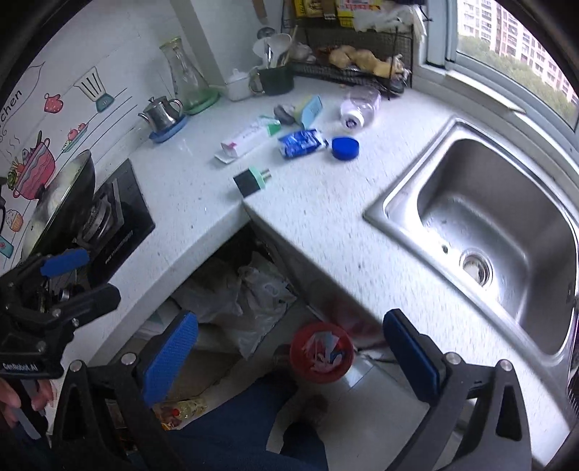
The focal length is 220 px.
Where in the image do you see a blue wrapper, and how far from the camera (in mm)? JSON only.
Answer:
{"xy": [301, 142], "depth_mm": 330}

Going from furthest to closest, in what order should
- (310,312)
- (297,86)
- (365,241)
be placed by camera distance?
1. (310,312)
2. (297,86)
3. (365,241)

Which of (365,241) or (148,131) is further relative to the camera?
(148,131)

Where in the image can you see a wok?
(62, 210)

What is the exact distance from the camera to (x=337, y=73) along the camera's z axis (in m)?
0.442

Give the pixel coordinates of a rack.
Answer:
[356,58]

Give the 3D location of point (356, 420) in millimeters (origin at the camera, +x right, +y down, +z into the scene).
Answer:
(296, 776, 719)

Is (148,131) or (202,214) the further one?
(148,131)

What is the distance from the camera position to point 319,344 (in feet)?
2.463

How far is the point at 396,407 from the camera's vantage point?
70.5 centimetres

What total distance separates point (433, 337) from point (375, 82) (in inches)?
21.31

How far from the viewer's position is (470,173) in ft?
1.214

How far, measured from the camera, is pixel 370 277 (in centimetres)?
23.9

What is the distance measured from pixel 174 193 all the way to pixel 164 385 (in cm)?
39.5

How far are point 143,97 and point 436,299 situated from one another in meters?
0.870

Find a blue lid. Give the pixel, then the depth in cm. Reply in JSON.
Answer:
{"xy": [345, 148], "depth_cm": 31.1}

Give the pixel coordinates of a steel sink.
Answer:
(496, 225)

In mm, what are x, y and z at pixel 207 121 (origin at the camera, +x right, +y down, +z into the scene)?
(-229, -345, 498)

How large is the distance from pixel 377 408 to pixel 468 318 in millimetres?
852

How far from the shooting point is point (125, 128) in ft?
1.553

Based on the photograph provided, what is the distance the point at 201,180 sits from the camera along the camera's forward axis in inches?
14.86

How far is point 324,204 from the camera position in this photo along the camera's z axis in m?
0.297

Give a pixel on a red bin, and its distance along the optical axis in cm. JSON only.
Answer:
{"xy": [321, 351], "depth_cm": 74.0}
